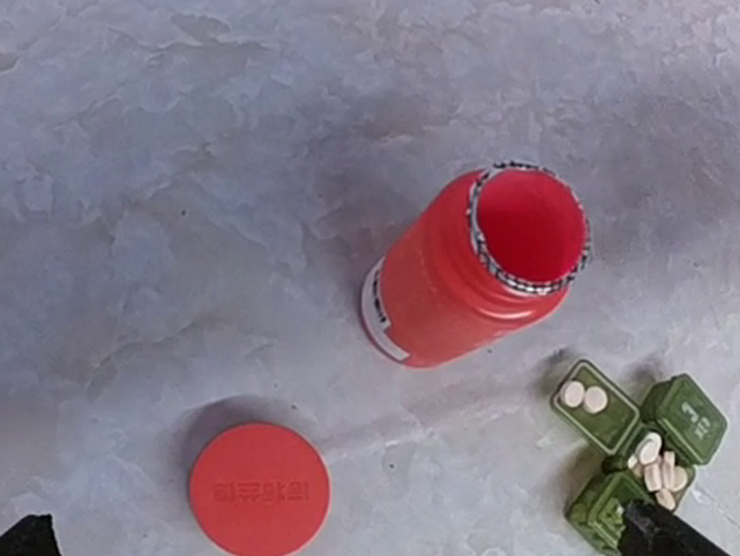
Q1. Which way should the camera pan to push the red plastic bottle located at (x=487, y=264) out of the frame as quickly as possible: left or right?
A1. left

Q2. In the picture, is moving to the red plastic bottle located at (x=487, y=264) from the centre a move towards or away from the right edge?
A2. towards

